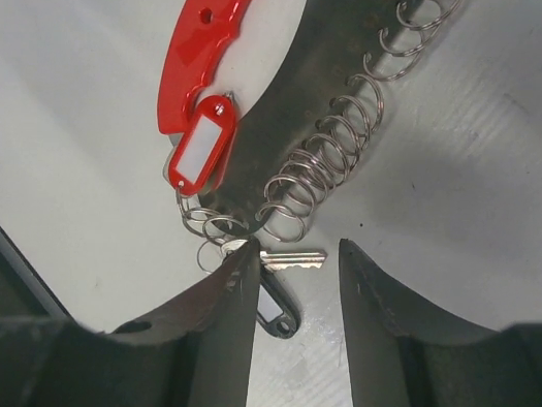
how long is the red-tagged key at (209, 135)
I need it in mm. approximately 51 mm
